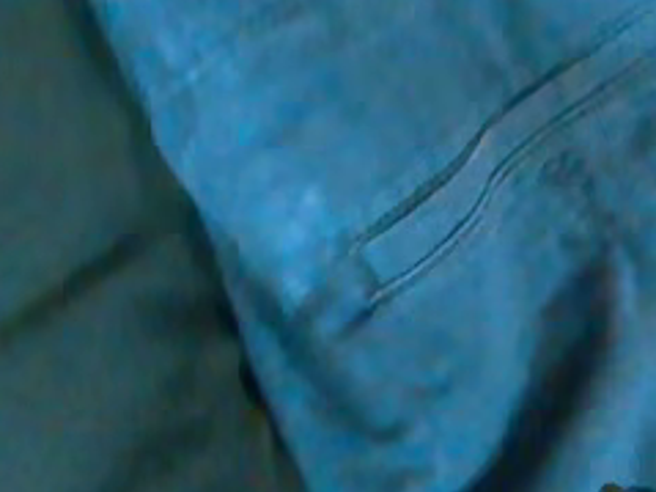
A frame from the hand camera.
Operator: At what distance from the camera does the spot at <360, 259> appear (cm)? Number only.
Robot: 19.9
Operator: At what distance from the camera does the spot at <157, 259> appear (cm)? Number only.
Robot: 18.4
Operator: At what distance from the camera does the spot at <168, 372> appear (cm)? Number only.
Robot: 18.1
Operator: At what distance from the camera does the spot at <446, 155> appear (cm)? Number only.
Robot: 21.3
